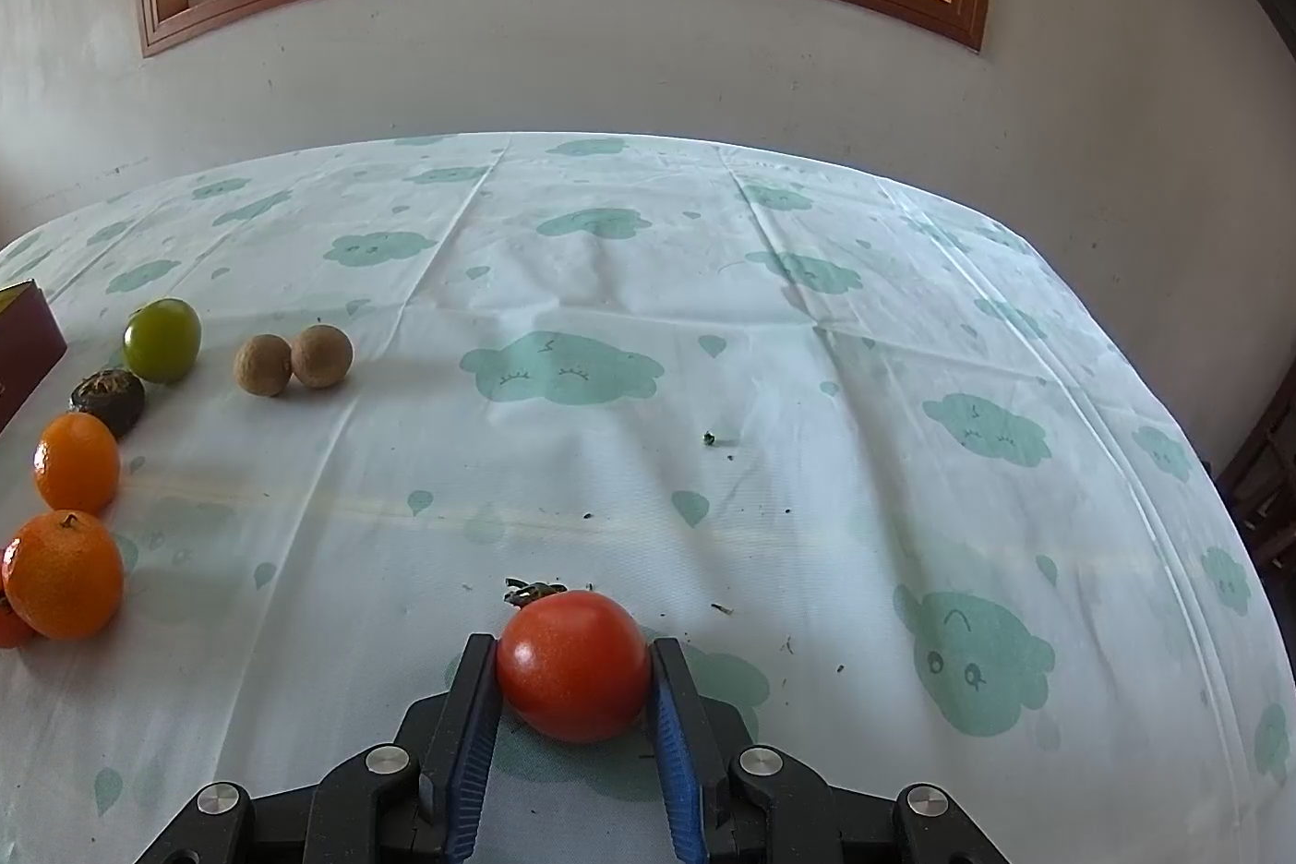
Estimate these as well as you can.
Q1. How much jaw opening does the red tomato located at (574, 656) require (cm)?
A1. 2.9 centimetres.

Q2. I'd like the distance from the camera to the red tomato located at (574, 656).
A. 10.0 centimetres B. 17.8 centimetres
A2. A

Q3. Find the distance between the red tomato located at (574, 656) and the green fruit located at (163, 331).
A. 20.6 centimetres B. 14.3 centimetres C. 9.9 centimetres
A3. A

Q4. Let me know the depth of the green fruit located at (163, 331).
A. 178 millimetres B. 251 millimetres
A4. A

